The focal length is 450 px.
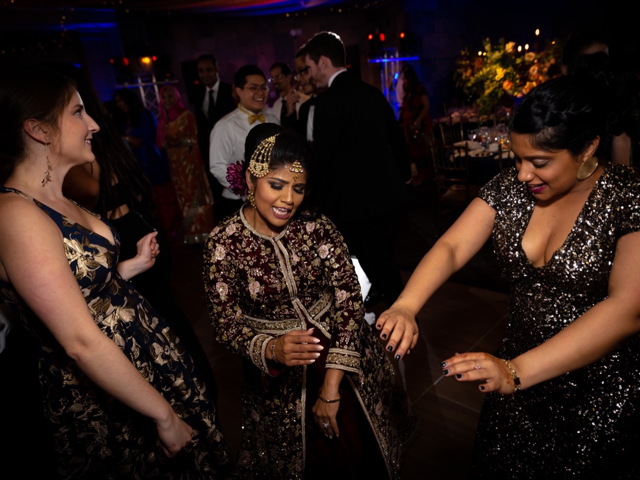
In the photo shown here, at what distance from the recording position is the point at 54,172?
4.43 ft

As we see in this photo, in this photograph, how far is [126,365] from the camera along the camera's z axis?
121 cm

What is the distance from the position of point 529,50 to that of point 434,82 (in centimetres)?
236

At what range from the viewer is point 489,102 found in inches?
197

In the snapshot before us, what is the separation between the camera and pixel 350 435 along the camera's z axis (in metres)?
1.75

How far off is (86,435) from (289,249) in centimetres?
88

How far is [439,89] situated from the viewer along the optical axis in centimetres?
965

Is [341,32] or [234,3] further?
[341,32]

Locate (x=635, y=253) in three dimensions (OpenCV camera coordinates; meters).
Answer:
(0.82, 0.04, 1.13)

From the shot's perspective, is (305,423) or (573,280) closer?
(573,280)

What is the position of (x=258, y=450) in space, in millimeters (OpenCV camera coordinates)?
(-251, 855, 1808)

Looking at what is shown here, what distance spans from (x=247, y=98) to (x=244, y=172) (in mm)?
2099

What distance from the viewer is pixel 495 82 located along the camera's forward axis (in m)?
4.79

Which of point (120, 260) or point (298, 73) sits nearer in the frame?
point (120, 260)

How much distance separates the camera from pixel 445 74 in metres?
9.44

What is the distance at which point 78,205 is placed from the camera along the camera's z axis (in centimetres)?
150

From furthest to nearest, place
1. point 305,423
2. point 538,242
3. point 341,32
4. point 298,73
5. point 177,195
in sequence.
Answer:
point 341,32 → point 177,195 → point 298,73 → point 305,423 → point 538,242

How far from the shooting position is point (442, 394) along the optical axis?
8.15ft

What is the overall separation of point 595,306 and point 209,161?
3778 mm

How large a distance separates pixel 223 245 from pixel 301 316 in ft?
1.31

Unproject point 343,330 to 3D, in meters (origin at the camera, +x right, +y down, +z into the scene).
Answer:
(0.09, 0.33, 1.63)

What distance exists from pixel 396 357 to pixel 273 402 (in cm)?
80

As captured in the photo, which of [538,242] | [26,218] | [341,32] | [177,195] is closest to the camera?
[26,218]
